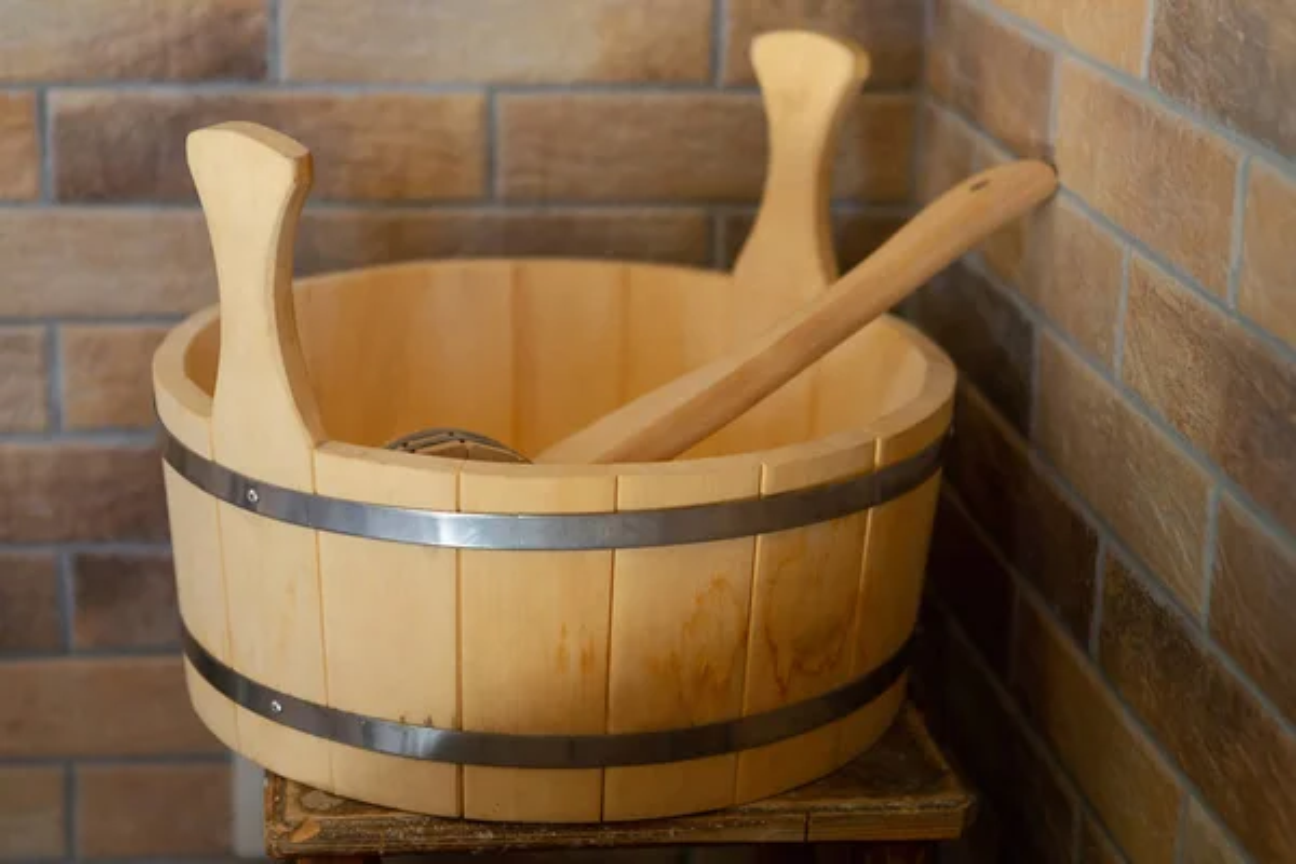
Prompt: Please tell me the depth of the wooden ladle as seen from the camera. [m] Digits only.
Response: 1.32

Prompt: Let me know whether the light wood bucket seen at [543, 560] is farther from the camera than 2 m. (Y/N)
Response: N

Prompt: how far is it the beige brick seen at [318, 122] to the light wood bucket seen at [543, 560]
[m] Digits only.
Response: 0.47

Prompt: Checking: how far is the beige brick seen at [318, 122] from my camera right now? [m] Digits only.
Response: 1.56

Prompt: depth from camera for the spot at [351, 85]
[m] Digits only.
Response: 1.55

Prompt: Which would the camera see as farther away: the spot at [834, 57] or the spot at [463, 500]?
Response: spot at [834, 57]

